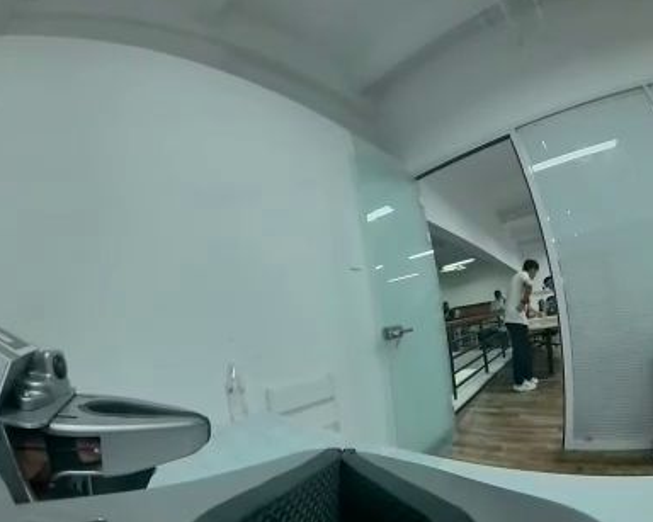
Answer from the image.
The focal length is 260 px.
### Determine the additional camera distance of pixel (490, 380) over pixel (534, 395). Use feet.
3.0 ft.

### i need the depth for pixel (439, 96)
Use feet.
7.0 ft.

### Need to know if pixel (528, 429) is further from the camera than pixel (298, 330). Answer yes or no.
Yes.

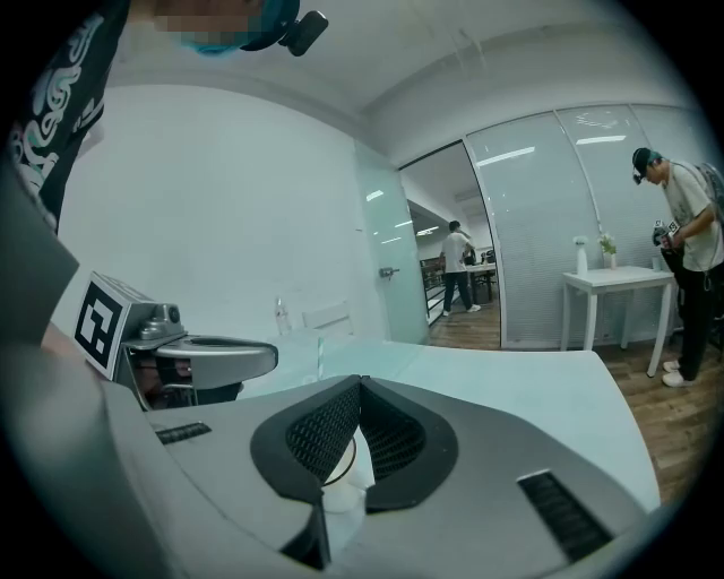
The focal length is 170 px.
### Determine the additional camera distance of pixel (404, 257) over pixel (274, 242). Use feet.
2.8 ft.

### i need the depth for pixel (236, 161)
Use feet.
2.4 ft.

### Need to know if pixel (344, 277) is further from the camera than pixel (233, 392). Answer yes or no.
Yes.

